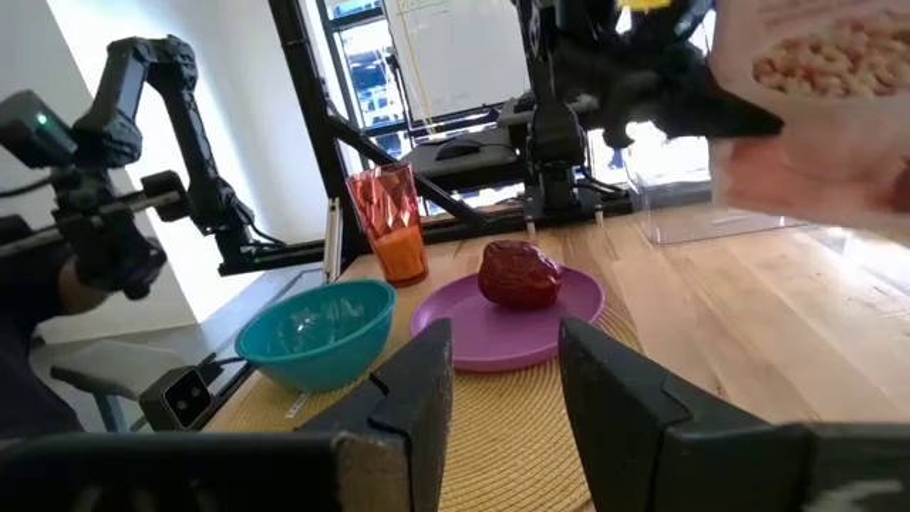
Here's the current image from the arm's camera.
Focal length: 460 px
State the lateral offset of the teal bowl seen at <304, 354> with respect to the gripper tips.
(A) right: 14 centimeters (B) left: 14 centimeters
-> B
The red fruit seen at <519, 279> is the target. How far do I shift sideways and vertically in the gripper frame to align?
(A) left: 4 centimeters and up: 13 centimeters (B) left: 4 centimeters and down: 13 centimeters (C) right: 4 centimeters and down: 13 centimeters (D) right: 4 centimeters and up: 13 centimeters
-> C
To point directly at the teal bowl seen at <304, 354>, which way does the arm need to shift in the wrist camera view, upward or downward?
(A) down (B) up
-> A
